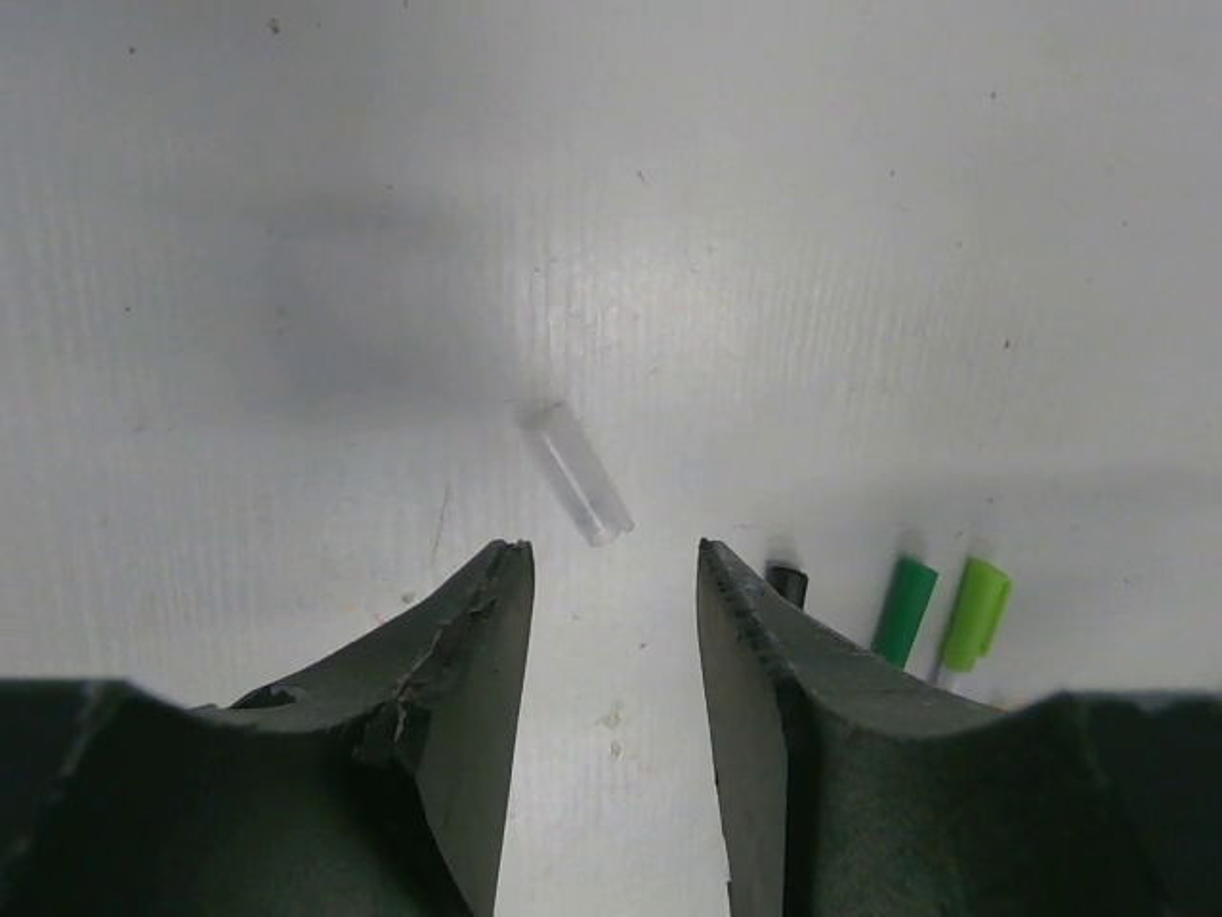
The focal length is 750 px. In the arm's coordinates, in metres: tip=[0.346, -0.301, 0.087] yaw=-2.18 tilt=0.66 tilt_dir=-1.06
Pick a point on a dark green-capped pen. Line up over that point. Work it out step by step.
Dark green-capped pen: at (913, 581)
Going straight down, the gripper lands at: (537, 463)
Offset right in the image ~ 0.127 m
Offset up in the image ~ -0.051 m
Image right, in the arm's axes = (cos(yaw), sin(yaw)) = (cos(-2.18), sin(-2.18)) = (-0.572, -0.820)
Image up, in the arm's axes = (-sin(yaw), cos(yaw)) = (0.820, -0.572)
Move = offset right * image right + offset up * image up = 0.127 * (-0.572, -0.820) + (-0.051) * (0.820, -0.572) = (-0.114, -0.075) m
Goal = tip + move = (0.346, -0.301) + (-0.114, -0.075) = (0.232, -0.376) m
Length of the move = sqrt((-0.114)**2 + (-0.075)**2) = 0.136 m
Lined up before moving (within 0.02 m)? 0.136 >= 0.02, so no
